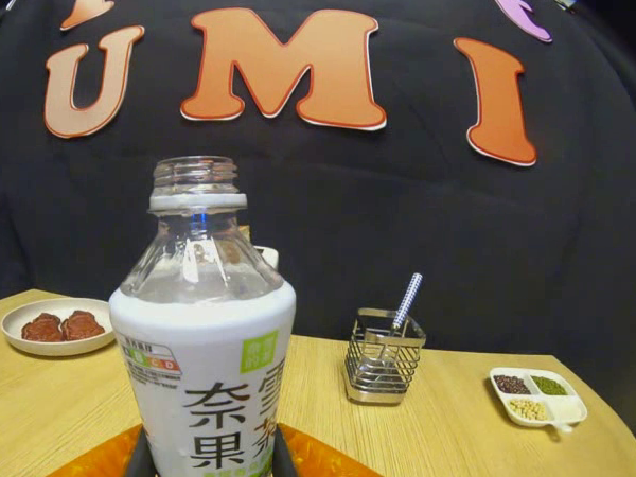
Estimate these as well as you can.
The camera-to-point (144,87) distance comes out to 0.511 m.
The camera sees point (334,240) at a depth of 0.516 m.
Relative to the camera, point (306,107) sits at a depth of 0.492 m.
